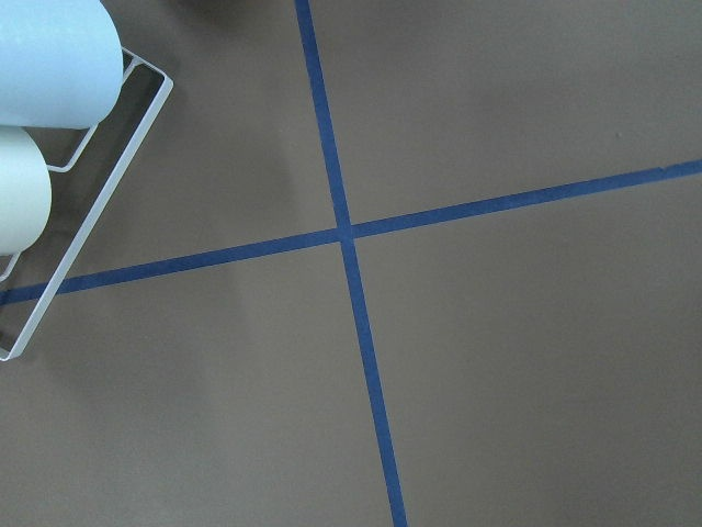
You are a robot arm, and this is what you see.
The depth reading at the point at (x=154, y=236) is 36 centimeters.
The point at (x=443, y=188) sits 37 centimeters from the camera.
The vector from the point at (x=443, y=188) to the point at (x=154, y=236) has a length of 21 centimeters.
